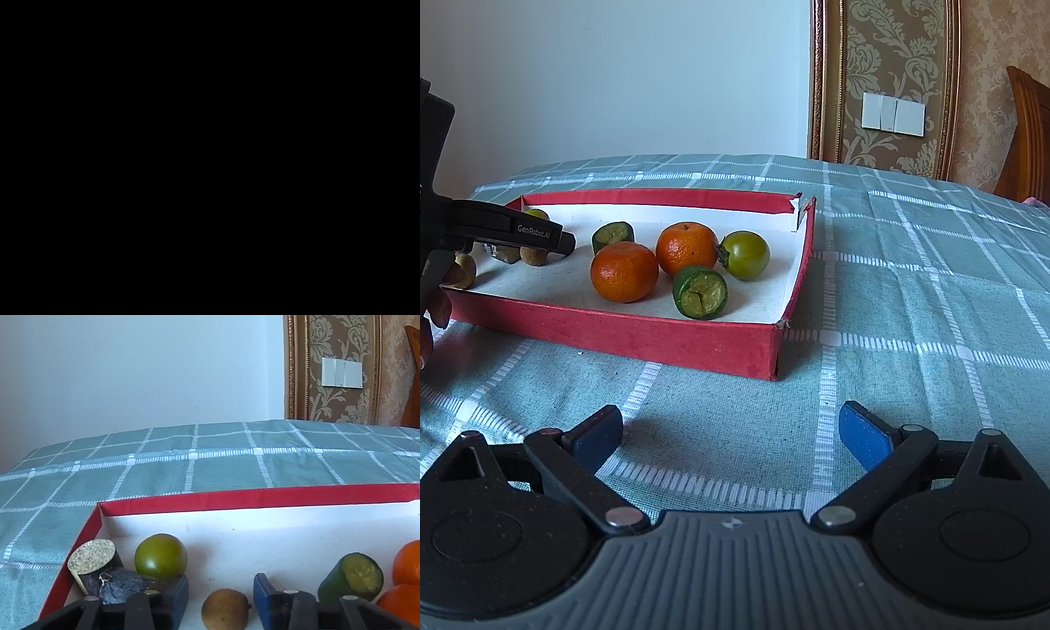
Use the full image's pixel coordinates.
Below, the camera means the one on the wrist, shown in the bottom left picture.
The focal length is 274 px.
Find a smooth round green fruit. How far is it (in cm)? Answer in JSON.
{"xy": [160, 556], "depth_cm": 15.6}
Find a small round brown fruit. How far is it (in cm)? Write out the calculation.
Pixel: (226, 613)
Edge pixels: (201, 608), (248, 617)
Size in the image = √((248 − 201)² + (617 − 608)²) = 48 px
Physical size ≈ 2.5 cm
Distance from the camera = focal length × physical size / size in the image = 274 × 2.5 / 48 = 14.3 cm
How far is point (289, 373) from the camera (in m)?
0.639
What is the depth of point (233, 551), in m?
0.198
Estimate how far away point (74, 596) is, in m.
0.148
